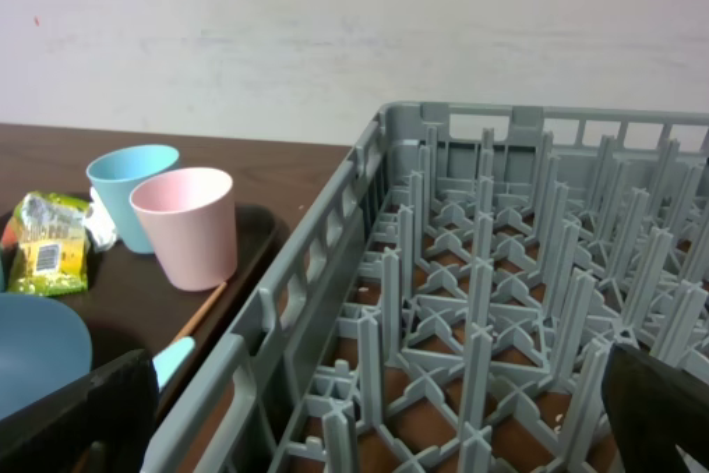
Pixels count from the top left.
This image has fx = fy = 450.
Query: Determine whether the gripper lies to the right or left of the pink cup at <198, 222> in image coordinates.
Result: Right.
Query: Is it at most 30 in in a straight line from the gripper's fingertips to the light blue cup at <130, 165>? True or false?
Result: True.
